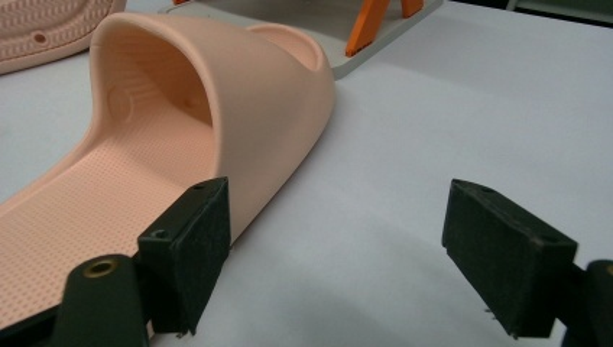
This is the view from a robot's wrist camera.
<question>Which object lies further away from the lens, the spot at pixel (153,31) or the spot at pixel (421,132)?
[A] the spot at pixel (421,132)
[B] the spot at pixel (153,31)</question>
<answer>[A] the spot at pixel (421,132)</answer>
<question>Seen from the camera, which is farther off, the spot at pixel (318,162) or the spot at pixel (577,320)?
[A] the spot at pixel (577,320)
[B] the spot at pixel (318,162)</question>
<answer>[B] the spot at pixel (318,162)</answer>
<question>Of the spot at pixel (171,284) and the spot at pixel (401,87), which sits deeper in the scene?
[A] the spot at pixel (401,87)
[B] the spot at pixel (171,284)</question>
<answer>[A] the spot at pixel (401,87)</answer>
